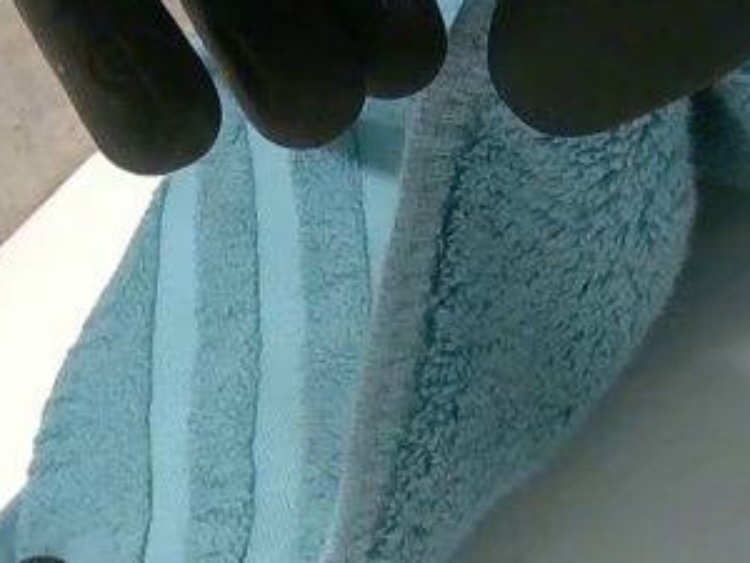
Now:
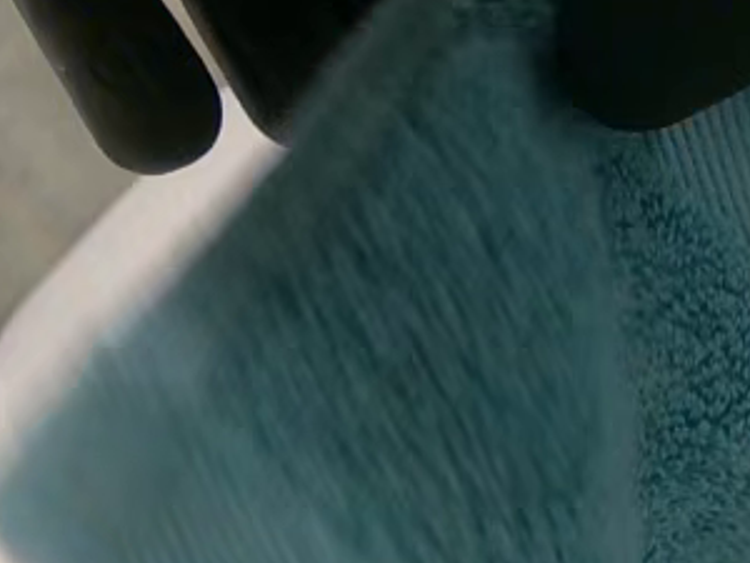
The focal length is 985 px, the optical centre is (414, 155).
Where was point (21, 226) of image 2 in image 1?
out of view
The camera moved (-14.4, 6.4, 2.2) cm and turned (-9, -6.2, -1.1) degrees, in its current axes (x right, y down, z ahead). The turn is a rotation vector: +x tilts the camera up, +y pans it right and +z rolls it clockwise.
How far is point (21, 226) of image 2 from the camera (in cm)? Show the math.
Match in image 1: out of view, so can't triangulate
Depth ≈ 66.3 cm
